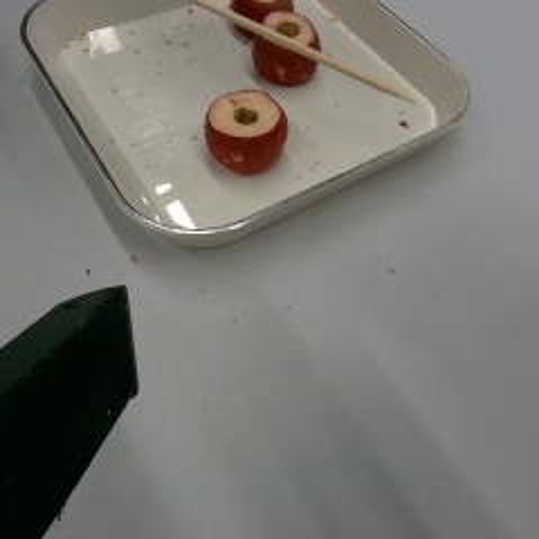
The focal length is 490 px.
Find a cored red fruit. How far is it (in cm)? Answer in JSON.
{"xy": [245, 117], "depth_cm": 18.4}
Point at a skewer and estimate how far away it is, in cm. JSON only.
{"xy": [288, 46], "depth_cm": 20.0}
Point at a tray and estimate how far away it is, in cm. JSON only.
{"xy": [138, 59], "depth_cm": 21.6}
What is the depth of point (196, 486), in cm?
13.1
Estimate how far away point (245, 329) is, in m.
0.157
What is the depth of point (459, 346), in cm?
16.1
